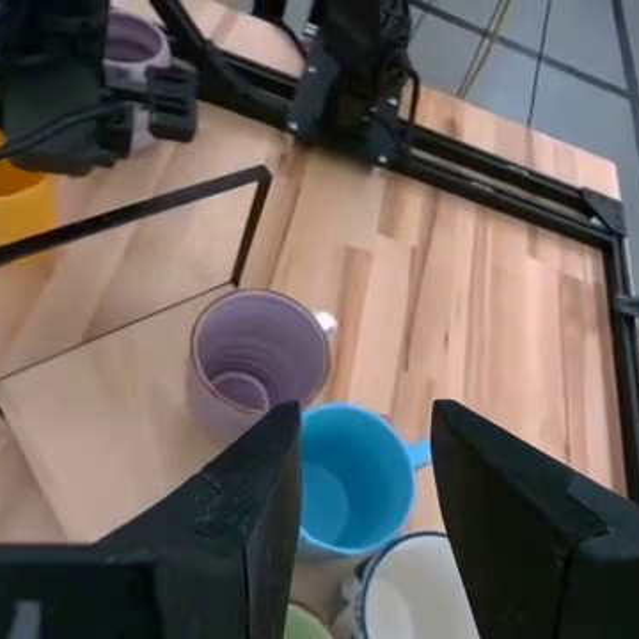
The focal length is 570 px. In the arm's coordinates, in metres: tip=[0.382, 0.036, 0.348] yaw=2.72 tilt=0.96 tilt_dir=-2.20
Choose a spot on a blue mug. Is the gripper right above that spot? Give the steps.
Blue mug: pixel (361, 462)
Where the gripper would land: (187, 614)
Error right in the picture: about 0.094 m
Error up in the picture: about 0.085 m
Picture right, in the arm's axes = (cos(yaw), sin(yaw)) = (cos(2.72), sin(2.72)) = (-0.912, 0.409)
Picture up, in the arm's axes = (-sin(yaw), cos(yaw)) = (-0.409, -0.912)
Move = error right * picture right + error up * picture up = 0.094 * (-0.912, 0.409) + 0.085 * (-0.409, -0.912) = (-0.120, -0.039) m
New position = tip + move = (0.382, 0.036) + (-0.120, -0.039) = (0.262, -0.003) m
Distance to move = sqrt((-0.120)^2 + (-0.039)^2) = 0.126 m
Lined up (within 0.02 m)? 0.126 >= 0.02, so no
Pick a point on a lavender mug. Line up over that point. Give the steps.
Lavender mug: pixel (261, 338)
Where the gripper would land: (187, 614)
Error right in the picture: about 0.019 m
Error up in the picture: about 0.161 m
Picture right, in the arm's axes = (cos(yaw), sin(yaw)) = (cos(2.72), sin(2.72)) = (-0.912, 0.409)
Picture up, in the arm's axes = (-sin(yaw), cos(yaw)) = (-0.409, -0.912)
Move = error right * picture right + error up * picture up = 0.019 * (-0.912, 0.409) + 0.161 * (-0.409, -0.912) = (-0.083, -0.139) m
New position = tip + move = (0.382, 0.036) + (-0.083, -0.139) = (0.299, -0.103) m
Distance to move = sqrt((-0.083)^2 + (-0.139)^2) = 0.162 m
Lined up before moving (within 0.02 m)? 0.162 >= 0.02, so no
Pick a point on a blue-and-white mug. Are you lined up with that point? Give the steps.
Blue-and-white mug: pixel (423, 600)
Where the gripper would land: (187, 614)
Error right in the picture: about 0.132 m
Error up in the picture: about 0.002 m
Picture right, in the arm's axes = (cos(yaw), sin(yaw)) = (cos(2.72), sin(2.72)) = (-0.912, 0.409)
Picture up, in the arm's axes = (-sin(yaw), cos(yaw)) = (-0.409, -0.912)
Move = error right * picture right + error up * picture up = 0.132 * (-0.912, 0.409) + 0.002 * (-0.409, -0.912) = (-0.121, 0.052) m
New position = tip + move = (0.382, 0.036) + (-0.121, 0.052) = (0.261, 0.088) m
Distance to move = sqrt((-0.121)^2 + 0.052^2) = 0.132 m
Lined up (within 0.02 m)? 0.132 >= 0.02, so no
